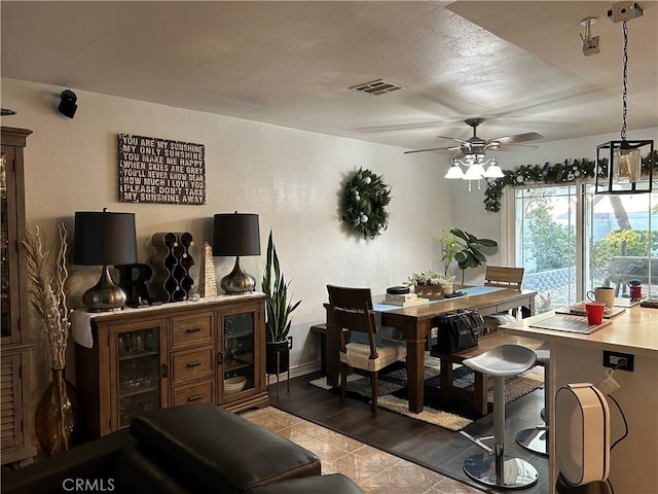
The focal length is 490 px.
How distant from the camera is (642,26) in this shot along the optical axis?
217cm

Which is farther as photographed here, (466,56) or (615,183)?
(466,56)

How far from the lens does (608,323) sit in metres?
2.44

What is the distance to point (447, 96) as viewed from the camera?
3.65m

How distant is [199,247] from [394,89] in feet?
6.54

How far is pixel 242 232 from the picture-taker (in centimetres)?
392

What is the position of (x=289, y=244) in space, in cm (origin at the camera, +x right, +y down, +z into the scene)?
(-38, -2, 478)

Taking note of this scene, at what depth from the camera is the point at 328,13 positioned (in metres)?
2.22

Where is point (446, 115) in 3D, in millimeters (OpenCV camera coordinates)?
(1025, -1142, 4305)

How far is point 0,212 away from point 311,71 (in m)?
2.02

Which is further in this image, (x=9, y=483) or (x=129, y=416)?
(x=129, y=416)

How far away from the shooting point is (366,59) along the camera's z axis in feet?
9.29

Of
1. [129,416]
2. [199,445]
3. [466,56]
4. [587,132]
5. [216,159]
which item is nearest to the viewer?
[199,445]

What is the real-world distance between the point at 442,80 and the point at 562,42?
3.21 feet

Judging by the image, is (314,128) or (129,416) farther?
(314,128)

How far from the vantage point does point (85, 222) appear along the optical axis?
3.12m

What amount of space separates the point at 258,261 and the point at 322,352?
1.19 metres

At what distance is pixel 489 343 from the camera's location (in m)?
4.08

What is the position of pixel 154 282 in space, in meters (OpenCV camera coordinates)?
(-1.29, 0.26, 3.66)

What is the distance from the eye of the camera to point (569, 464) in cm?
182

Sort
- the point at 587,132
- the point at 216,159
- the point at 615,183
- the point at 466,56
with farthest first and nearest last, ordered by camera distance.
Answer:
1. the point at 587,132
2. the point at 216,159
3. the point at 466,56
4. the point at 615,183

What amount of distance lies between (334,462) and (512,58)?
2.64 metres

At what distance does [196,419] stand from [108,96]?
2739 millimetres
